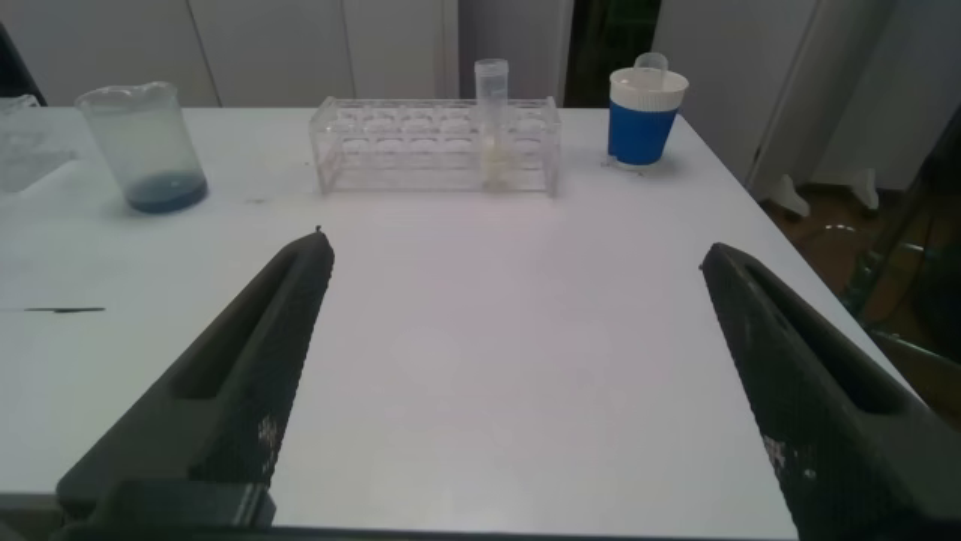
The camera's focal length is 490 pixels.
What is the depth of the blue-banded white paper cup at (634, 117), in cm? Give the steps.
True span ≈ 6.3 cm
Opposite edges: (610, 117), (673, 119)
Apparent span = √((673 - 610)² + (119 - 117)²) = 63 px
Distance from the camera = focal length × true span / apparent span = 490 × 6.3 / 63 = 49.0 cm
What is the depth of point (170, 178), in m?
0.454
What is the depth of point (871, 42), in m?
1.521
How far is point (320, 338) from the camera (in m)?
0.341
